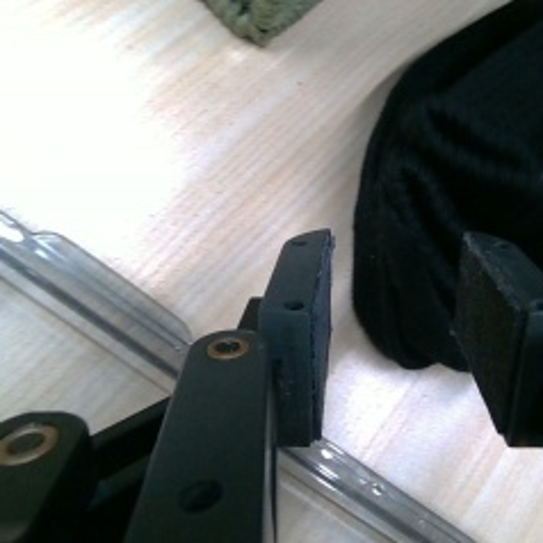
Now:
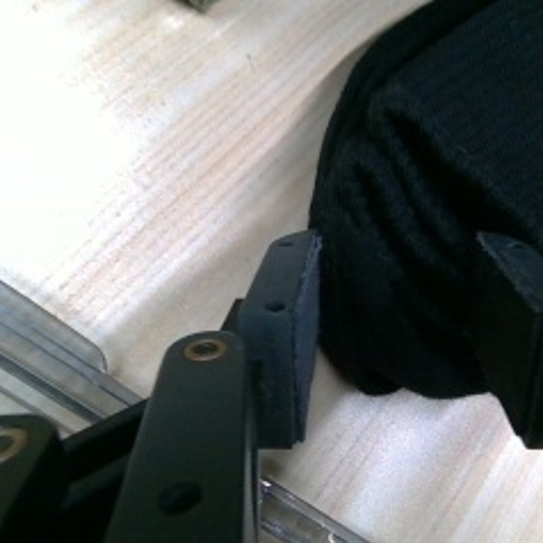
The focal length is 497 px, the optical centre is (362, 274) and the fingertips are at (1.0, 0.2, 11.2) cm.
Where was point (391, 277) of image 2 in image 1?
[429, 264]
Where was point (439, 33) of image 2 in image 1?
[461, 62]
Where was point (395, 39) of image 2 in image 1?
[425, 68]
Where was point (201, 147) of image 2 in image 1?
[262, 159]
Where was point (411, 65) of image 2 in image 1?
[439, 90]
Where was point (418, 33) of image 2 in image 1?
[443, 62]
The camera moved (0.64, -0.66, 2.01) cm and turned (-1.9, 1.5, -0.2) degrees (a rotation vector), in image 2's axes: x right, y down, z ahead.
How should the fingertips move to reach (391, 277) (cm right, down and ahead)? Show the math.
Same point in image 1: (429, 264)
Lens distortion: small
Corrected for the turn = (429, 264) rotated by (1.9, -1.5, 0.2) degrees = (416, 248)
Disparity in y = 248 - 277 = -29 px
Pixels from centre = 248 - 274 = -26 px
Depth = (focal length * move down - pixels from centre * move ahead) / disparity = (497 * (-0.66) - (-26) * 2.01) / (-29) = (-328.02 - (-52.26)) / (-29) = -275.76 / (-29) = 9.5 cm
Right of the camera = (x - centre x) * depth / focal length = (391 - 362) * 9.5 / 497 = 0.6 cm
Down from the camera = (y - centre y) * depth / focal length = (277 - 274) * 9.5 / 497 = 0.1 cm
From the fingertips = (right, down, depth) - fingertips = (0.6, 0.1, 9.5) - (1.0, 0.2, 11.2) = (-0.4, -0.1, -1.7) cm
Would the fingertips close on that exact spot? yes
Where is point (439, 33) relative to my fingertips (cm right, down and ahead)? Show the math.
Same point in image 1: (461, 62)
Lens distortion: small
Corrected for the turn = (461, 62) rotated by (1.9, -1.5, 0.2) degrees = (450, 44)
Disparity in x = 450 - 439 = 11 px
Pixels from centre = 450 - 362 = 88 px
Depth = (focal length * move right - pixels from centre * move ahead) / disparity = (497 * 0.64 - 88 * 2.01) / 11 = (318.08 - 176.88) / 11 = 141.2 / 11 = 12.8 cm
Right of the camera = (x - centre x) * depth / focal length = (439 - 362) * 12.8 / 497 = 2.0 cm
Down from the camera = (y - centre y) * depth / focal length = (33 - 274) * 12.8 / 497 = -6.2 cm
From the fingertips = (right, down, depth) - fingertips = (2.0, -6.2, 12.8) - (1.0, 0.2, 11.2) = (1.0, -6.4, 1.6) cm
Would the fingertips close on that exact spot? no
